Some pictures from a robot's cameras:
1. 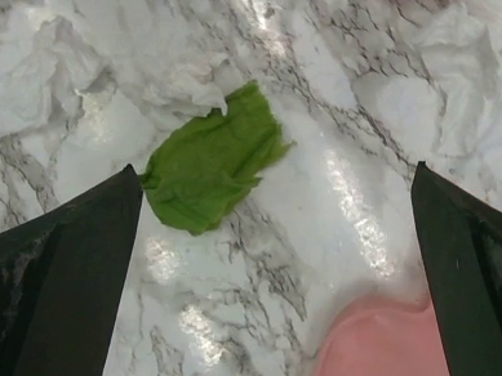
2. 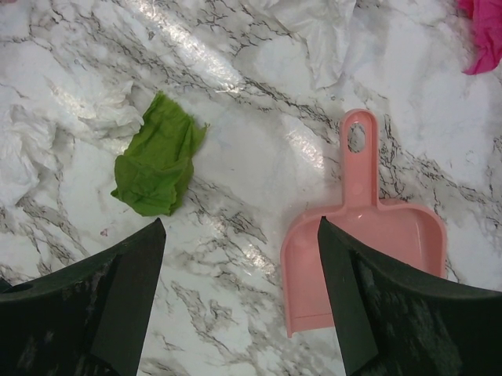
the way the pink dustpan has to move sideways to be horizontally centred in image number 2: left.
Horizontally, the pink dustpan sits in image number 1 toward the right.
